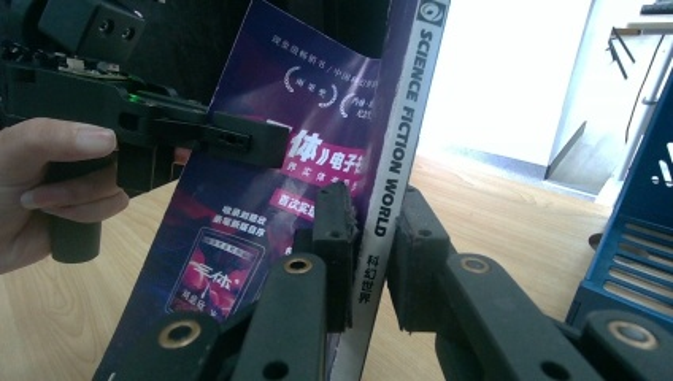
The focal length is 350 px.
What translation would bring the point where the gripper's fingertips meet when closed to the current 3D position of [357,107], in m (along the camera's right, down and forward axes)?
(0.003, -0.052, 0.078)

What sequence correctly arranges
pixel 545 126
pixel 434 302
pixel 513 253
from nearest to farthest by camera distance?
pixel 434 302 < pixel 513 253 < pixel 545 126

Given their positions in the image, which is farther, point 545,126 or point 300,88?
point 545,126

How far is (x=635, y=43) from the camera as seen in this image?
2305 mm

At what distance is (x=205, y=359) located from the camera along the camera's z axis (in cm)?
4.8

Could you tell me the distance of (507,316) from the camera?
5.6 centimetres

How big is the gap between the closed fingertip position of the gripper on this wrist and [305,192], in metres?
0.08

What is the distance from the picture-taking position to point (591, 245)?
1.188 feet

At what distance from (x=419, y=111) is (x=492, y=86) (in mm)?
1880

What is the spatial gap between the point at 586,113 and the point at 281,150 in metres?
2.48

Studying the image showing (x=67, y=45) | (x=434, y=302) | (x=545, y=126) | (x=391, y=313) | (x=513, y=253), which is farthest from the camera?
(x=545, y=126)

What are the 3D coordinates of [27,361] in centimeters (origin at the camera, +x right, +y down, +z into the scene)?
(-25.8, 14.3, 28.8)

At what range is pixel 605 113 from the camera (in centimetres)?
233.3

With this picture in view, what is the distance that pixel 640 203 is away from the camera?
1.229ft

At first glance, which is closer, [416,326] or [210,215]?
[416,326]

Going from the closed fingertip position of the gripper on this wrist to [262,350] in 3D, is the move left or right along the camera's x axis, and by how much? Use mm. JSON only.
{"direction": "left", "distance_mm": 19}

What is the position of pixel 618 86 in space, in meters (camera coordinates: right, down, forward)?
(1.969, -0.721, 2.386)

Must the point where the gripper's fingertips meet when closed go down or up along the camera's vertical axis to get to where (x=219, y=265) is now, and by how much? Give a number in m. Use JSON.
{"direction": "down", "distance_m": 0.034}

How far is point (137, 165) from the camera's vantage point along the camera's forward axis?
178 millimetres

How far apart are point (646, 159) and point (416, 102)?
0.41 m

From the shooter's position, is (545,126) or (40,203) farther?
(545,126)

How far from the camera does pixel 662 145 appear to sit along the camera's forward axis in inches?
13.47

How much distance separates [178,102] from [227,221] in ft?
0.24

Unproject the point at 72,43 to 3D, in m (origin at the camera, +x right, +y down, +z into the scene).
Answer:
(-0.129, -0.072, 0.167)

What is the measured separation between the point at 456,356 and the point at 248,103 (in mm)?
167

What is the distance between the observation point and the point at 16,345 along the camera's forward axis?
0.30m

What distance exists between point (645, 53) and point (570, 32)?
140.8 centimetres
